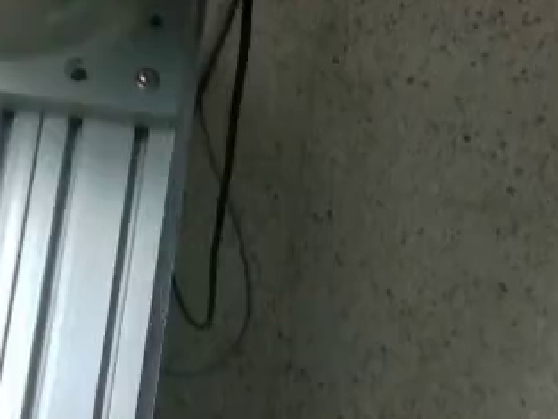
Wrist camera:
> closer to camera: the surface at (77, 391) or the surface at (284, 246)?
the surface at (77, 391)
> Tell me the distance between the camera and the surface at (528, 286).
4.4 feet
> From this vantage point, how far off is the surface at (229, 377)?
4.1 feet
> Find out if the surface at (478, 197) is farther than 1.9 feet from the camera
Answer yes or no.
yes
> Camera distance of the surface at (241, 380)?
4.1 feet
